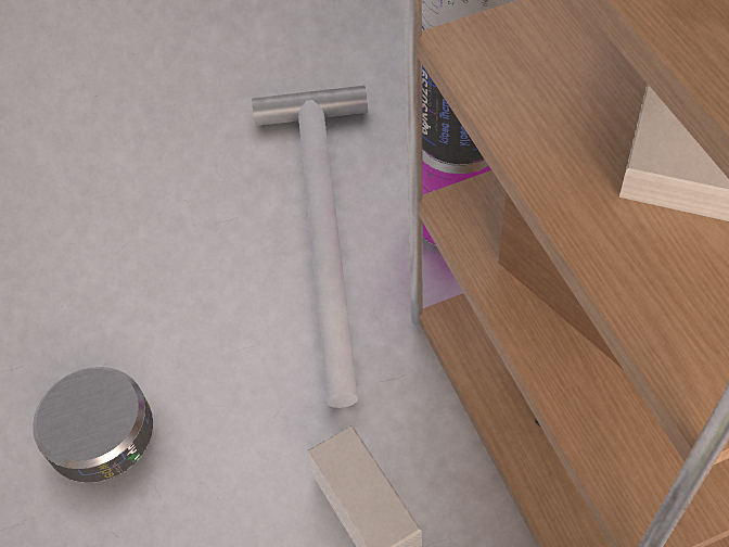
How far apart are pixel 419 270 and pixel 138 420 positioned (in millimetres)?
240

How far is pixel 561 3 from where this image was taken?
21.48 inches

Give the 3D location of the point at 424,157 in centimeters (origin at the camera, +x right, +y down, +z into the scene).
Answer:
(4.8, -9.2, 74.8)

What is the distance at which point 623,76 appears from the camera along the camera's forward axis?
509 mm

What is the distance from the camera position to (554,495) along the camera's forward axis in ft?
2.236

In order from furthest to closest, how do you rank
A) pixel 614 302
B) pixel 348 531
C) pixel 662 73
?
pixel 348 531
pixel 614 302
pixel 662 73

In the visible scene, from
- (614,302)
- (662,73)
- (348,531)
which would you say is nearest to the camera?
(662,73)

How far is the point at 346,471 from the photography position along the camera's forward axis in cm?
66.0

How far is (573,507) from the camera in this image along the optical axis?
2.217 feet

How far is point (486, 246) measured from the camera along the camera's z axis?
630 millimetres

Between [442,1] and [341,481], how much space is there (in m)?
0.331

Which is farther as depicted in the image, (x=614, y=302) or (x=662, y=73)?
(x=614, y=302)

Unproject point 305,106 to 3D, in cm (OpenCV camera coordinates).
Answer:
(-5.7, -15.9, 90.3)

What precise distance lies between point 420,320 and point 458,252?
159 mm

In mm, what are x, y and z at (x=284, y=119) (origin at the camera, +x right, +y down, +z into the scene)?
(-77, -148, 913)

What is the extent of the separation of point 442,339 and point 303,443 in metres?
0.138

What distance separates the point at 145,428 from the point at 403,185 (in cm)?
32.2

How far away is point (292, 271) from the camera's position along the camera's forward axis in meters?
0.823

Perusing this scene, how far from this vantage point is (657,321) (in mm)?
421

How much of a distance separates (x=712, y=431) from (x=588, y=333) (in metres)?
0.229

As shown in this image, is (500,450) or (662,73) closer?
(662,73)

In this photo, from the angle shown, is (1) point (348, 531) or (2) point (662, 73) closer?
(2) point (662, 73)

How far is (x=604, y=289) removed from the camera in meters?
0.432
